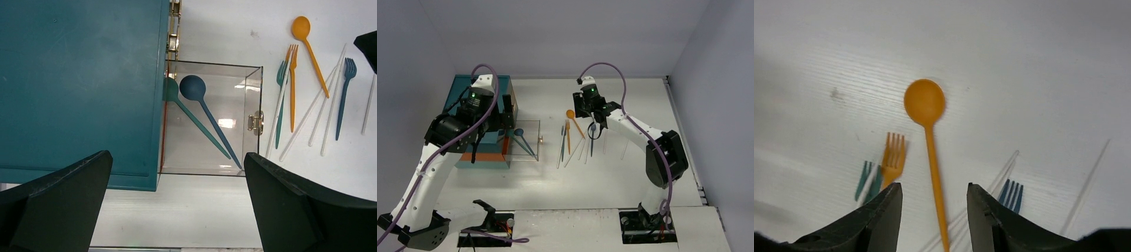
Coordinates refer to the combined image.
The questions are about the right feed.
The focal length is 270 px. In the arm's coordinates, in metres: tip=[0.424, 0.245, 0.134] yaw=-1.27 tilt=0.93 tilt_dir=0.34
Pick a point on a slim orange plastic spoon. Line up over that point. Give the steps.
Slim orange plastic spoon: at (925, 105)
Spot straight below the gripper: (942, 180)
Error right in the image ≈ -0.017 m
Error up in the image ≈ 0.076 m
Image right, in the arm's axes = (cos(yaw), sin(yaw)) = (cos(-1.27), sin(-1.27)) = (0.296, -0.955)
Image up, in the arm's axes = (-sin(yaw), cos(yaw)) = (0.955, 0.296)
Move = error right * image right + error up * image up = -0.017 * (0.296, -0.955) + 0.076 * (0.955, 0.296) = (0.068, 0.039) m
Target = tip + move = (0.424, 0.245) + (0.068, 0.039) = (0.492, 0.284) m
Distance to move = sqrt(0.068^2 + 0.039^2) = 0.078 m
Lined up before moving (within 0.02 m)? 0.078 >= 0.02, so no
